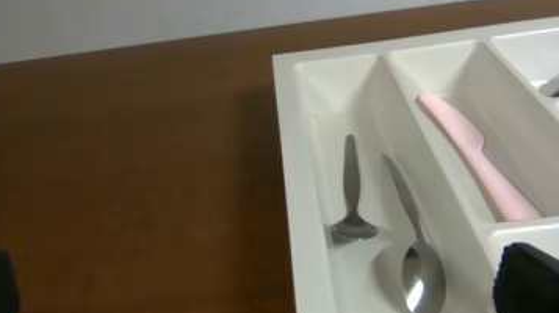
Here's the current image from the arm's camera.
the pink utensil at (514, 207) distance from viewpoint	30.4 cm
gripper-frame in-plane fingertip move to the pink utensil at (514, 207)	15.4 cm right / 12.3 cm down
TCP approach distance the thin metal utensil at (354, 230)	17.3 cm
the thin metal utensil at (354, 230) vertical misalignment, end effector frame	14.1 cm down
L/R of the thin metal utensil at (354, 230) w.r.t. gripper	right
